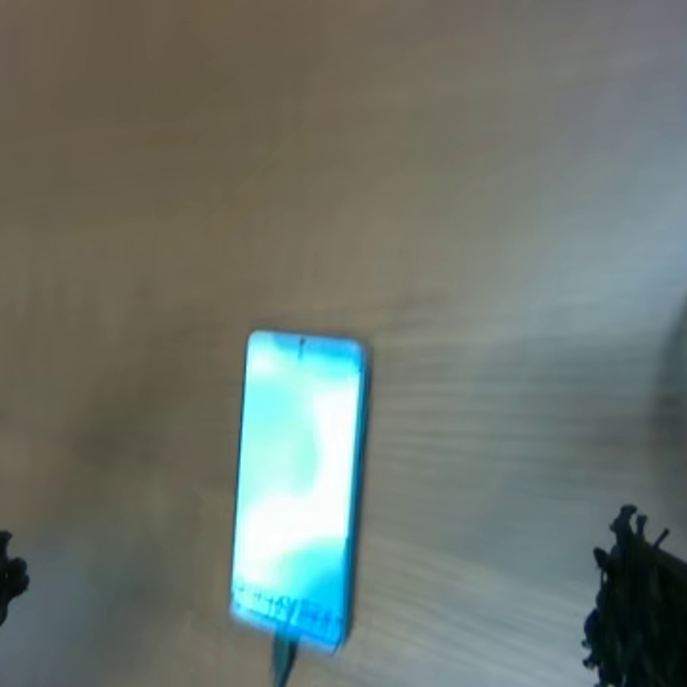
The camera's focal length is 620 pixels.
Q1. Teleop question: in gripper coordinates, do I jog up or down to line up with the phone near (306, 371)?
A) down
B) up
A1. A

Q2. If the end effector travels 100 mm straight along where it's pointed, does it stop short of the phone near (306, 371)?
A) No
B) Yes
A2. B

